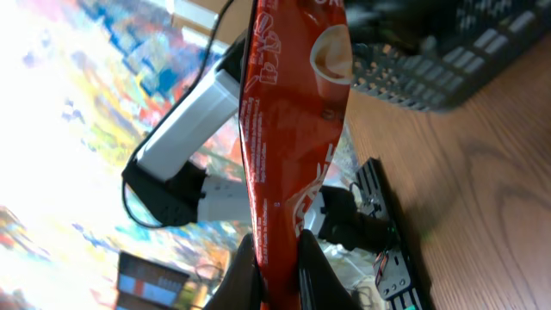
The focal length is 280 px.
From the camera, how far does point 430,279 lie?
1.377 feet

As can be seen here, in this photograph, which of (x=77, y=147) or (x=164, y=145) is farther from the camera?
(x=77, y=147)

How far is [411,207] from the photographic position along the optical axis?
50.4 cm

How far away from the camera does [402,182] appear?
21.56 inches

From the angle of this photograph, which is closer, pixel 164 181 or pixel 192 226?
pixel 164 181

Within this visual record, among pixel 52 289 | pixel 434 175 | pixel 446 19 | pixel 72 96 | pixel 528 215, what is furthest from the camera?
pixel 52 289

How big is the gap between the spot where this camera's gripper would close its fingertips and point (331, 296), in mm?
39

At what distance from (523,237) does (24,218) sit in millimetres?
2125

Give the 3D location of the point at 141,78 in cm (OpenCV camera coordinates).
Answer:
(-45.4, -25.9, 96.1)

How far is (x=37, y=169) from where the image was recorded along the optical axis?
128.7 cm

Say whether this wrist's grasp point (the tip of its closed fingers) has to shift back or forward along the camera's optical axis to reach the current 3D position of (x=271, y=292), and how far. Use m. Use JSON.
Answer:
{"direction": "back", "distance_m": 0.034}

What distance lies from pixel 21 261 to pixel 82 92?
1682 mm

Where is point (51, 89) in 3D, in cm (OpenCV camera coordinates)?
(-80.8, -23.2, 100.7)

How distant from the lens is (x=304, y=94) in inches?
3.29

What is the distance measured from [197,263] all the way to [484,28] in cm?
183.5

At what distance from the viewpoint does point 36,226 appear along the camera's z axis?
161.7 centimetres

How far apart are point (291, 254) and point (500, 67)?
51.9cm

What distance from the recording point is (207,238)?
1.592 meters

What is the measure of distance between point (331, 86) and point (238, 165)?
3.635ft

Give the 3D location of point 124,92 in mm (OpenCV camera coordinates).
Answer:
(-535, -220, 1001)

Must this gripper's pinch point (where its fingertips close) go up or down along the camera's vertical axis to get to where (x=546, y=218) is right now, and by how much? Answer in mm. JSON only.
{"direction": "down", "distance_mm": 39}

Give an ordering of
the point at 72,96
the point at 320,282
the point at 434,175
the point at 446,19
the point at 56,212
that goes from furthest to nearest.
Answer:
the point at 56,212 > the point at 72,96 > the point at 434,175 > the point at 446,19 > the point at 320,282

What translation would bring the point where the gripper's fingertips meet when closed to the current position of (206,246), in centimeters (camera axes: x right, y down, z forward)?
(-39.5, 51.6, 155.8)

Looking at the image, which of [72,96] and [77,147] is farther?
[77,147]

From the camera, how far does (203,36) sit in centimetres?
85.3

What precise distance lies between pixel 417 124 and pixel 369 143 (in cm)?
15.0

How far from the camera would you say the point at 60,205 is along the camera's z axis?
147.0cm
